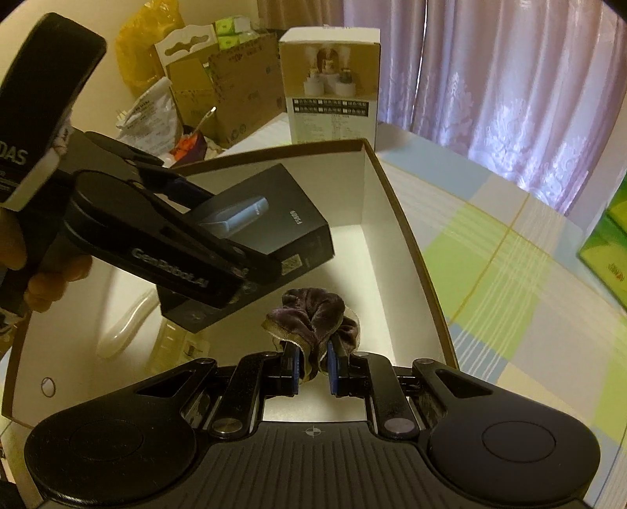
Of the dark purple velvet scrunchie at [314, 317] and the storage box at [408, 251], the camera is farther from the storage box.
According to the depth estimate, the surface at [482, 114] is 94.3 centimeters from the camera.
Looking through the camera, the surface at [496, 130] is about 94.0 centimeters away.
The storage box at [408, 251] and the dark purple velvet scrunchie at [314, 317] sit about 9.0 centimeters from each other.
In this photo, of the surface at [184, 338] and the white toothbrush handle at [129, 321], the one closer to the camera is the surface at [184, 338].
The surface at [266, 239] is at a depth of 18.9 centimeters.
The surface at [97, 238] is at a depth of 8.7 centimeters.
